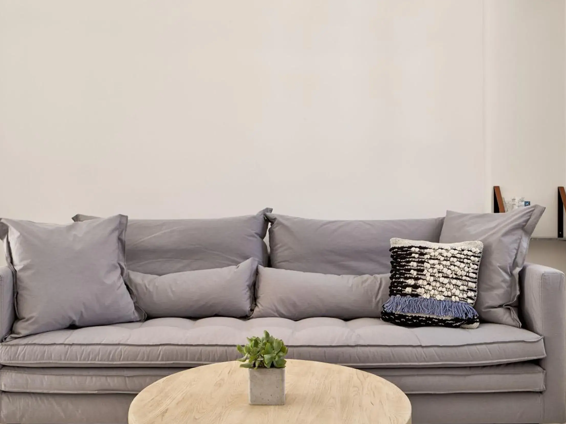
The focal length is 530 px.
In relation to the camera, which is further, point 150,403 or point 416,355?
point 416,355

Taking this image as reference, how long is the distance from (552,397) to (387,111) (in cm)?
187

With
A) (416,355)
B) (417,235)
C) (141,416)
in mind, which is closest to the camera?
(141,416)

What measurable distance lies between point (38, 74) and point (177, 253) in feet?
5.07

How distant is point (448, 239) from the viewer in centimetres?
281

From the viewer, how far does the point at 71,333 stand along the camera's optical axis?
2.34 m

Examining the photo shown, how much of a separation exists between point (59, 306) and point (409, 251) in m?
1.67

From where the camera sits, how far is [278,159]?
3386 mm

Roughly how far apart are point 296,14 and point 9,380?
2.62 metres

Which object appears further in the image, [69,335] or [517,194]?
[517,194]

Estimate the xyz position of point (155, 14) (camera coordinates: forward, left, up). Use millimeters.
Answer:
(3388, 821, 1273)

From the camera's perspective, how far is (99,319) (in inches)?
97.5

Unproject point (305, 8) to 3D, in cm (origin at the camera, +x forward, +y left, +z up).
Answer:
(340, -15, 131)

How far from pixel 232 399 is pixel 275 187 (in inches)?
76.6

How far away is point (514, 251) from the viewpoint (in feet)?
8.54

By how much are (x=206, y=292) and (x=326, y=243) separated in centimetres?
72

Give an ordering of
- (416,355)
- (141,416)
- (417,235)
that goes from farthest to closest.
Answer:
(417,235), (416,355), (141,416)

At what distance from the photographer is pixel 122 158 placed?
3362 millimetres

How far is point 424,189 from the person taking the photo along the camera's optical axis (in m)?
3.38

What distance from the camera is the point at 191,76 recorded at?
11.1 ft

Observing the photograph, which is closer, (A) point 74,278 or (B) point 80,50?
(A) point 74,278

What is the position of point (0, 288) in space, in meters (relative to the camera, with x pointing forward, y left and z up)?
(2.26, 1.22, -0.33)

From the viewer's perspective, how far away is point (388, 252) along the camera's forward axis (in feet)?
9.58
